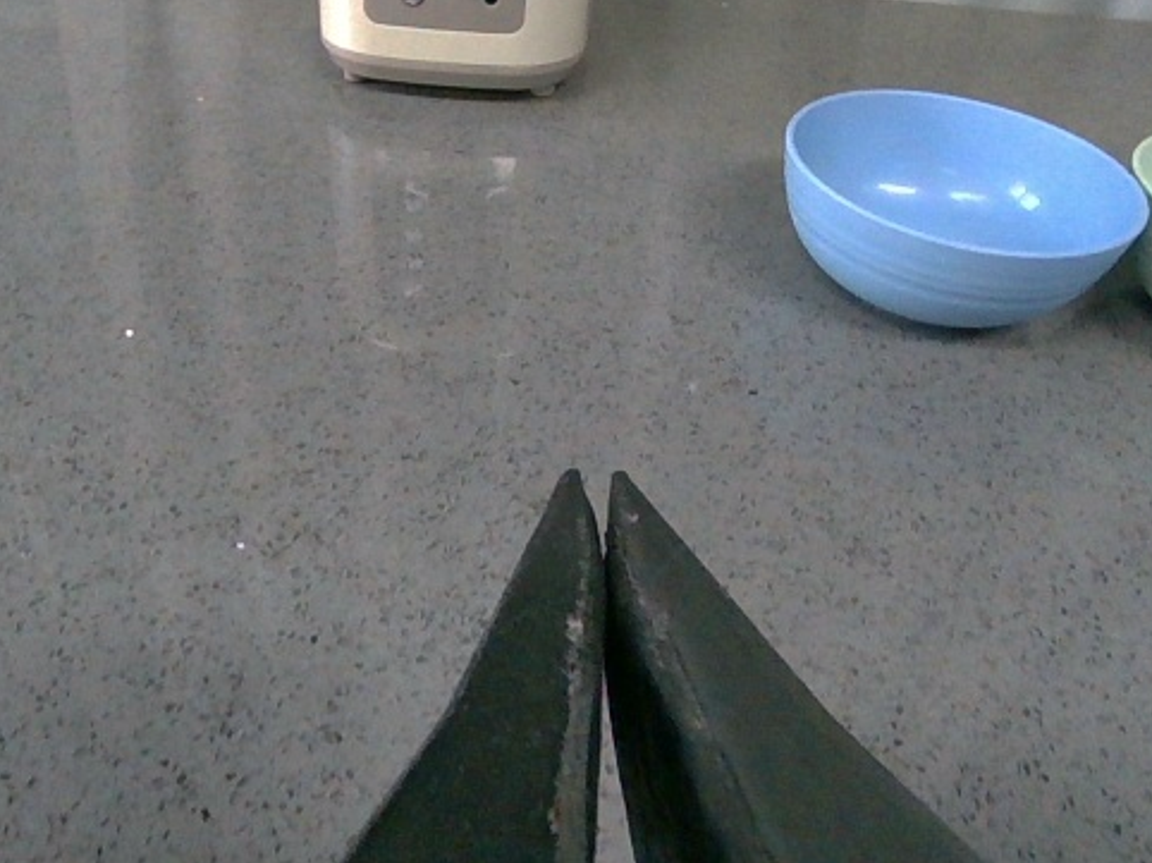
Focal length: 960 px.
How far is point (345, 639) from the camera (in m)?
0.247
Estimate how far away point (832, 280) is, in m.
0.397
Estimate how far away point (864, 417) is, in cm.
32.6
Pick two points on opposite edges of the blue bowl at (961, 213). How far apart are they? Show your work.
Physical size ≈ 12.7 cm
Opposite edges: (789, 209), (1146, 209)
Size in the image = 1146 - 789 = 357 px
